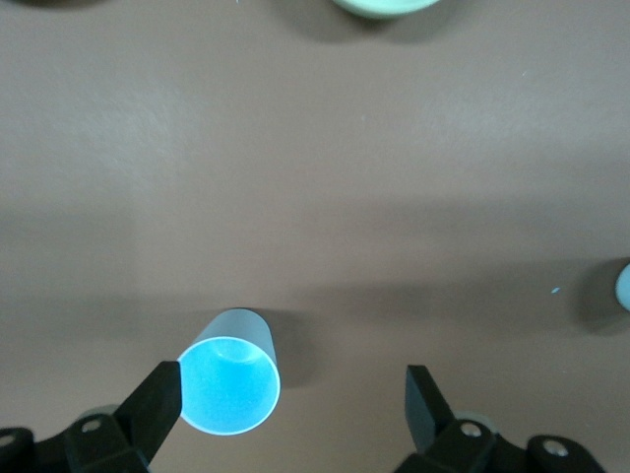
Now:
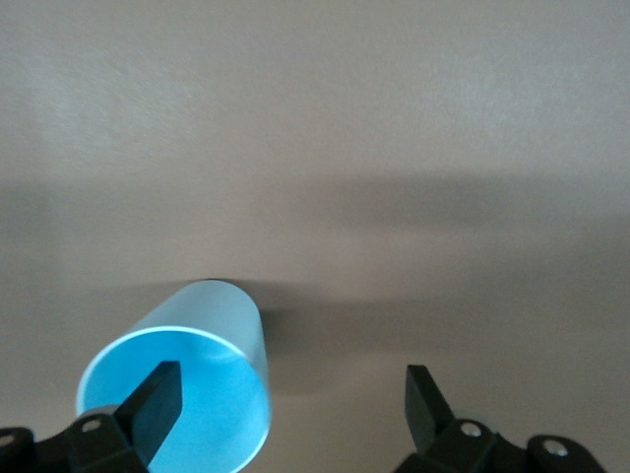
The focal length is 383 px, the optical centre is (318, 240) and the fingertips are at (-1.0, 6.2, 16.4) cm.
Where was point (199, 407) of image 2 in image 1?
[228, 395]
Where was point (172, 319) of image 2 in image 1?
[218, 332]
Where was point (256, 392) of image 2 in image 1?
[270, 379]
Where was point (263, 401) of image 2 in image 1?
[275, 385]
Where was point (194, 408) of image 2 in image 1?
[225, 396]
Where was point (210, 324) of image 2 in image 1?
[243, 333]
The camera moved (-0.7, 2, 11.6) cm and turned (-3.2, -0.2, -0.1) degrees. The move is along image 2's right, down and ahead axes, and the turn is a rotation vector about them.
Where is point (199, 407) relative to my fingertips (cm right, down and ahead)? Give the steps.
Match in image 1: (228, 395)
Lens distortion: small
Without the rotation = (228, 395) rotated by (3.2, 0.2, 0.1) degrees = (231, 370)
Parallax in y = 370 − 407 = -37 px
Pixels from centre = 370 − 240 = 130 px
Depth = (focal length × move down − pixels from centre × move ahead) / parallax = (383 × 2 − 130 × 11.6) / (-37) = (766 − 1508) / (-37) = -742 / (-37) = 20.1 cm
Right of the camera = (x − centre x) × depth / focal length = (199 − 318) × 20.1 / 383 = -6.2 cm
Down from the camera = (y − centre y) × depth / focal length = (407 − 240) × 20.1 / 383 = 8.8 cm
From the fingertips = (right, down, depth) − fingertips = (-6.2, 8.8, 20.1) − (-1.0, 6.2, 16.4) = (-5.2, 2.6, 3.7) cm
Between the fingers? no
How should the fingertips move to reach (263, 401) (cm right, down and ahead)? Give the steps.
Match in image 1: (275, 385)
Lens distortion: small
Without the rotation = (275, 385) rotated by (3.2, 0.2, 0.1) degrees = (277, 361)
Parallax in y = 361 − 401 = -40 px
Pixels from centre = 361 − 240 = 121 px
Depth = (focal length × move down − pixels from centre × move ahead) / parallax = (383 × 2 − 121 × 11.6) / (-40) = (766 − 1403.6) / (-40) = -637.6 / (-40) = 15.9 cm
Right of the camera = (x − centre x) × depth / focal length = (263 − 318) × 15.9 / 383 = -2.3 cm
Down from the camera = (y − centre y) × depth / focal length = (401 − 240) × 15.9 / 383 = 6.7 cm
From the fingertips = (right, down, depth) − fingertips = (-2.3, 6.7, 15.9) − (-1.0, 6.2, 16.4) = (-1.3, 0.5, -0.5) cm
Between the fingers? yes
